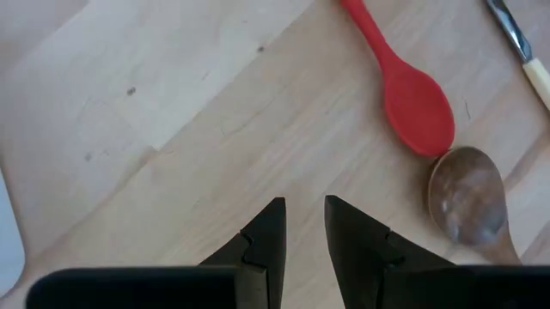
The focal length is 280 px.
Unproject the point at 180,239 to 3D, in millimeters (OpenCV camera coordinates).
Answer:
(-59, 50, 168)

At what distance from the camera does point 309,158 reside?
0.181 meters

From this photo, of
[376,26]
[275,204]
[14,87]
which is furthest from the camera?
[376,26]

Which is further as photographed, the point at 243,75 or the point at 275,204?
the point at 243,75

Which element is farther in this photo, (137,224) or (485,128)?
(485,128)

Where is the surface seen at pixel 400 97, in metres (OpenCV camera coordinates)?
(0.080, -0.039, 0.179)

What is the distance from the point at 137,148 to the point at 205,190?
48 mm

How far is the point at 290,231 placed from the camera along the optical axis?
17.8 cm

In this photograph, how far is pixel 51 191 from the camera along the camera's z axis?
0.159m

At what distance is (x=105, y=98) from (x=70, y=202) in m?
0.065

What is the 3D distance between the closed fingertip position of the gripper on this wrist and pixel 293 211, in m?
0.071

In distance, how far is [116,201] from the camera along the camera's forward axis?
0.164 meters

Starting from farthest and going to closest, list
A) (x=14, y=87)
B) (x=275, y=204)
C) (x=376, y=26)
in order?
(x=376, y=26) > (x=14, y=87) > (x=275, y=204)

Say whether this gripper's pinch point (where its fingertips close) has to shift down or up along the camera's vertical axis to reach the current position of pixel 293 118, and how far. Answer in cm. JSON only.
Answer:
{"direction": "up", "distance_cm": 4.4}

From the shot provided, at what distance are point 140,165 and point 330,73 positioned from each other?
134 millimetres

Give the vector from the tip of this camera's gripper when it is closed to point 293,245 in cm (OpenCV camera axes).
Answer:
(0.0, 3.8, 6.8)

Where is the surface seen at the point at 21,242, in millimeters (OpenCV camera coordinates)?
(-144, 48, 155)

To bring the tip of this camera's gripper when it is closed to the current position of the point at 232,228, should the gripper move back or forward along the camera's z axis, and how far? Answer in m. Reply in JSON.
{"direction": "forward", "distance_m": 0.063}

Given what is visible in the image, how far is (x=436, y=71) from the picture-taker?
197mm

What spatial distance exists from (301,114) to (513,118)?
0.161 m

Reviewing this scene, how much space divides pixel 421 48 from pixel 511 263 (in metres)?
0.160

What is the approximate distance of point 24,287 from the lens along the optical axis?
0.508 feet

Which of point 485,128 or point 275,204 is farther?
point 485,128

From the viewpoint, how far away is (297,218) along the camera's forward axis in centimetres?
17.9

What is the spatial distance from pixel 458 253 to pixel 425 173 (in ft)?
0.201

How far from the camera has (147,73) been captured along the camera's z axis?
0.555 ft

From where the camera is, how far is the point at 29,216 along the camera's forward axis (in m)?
0.157
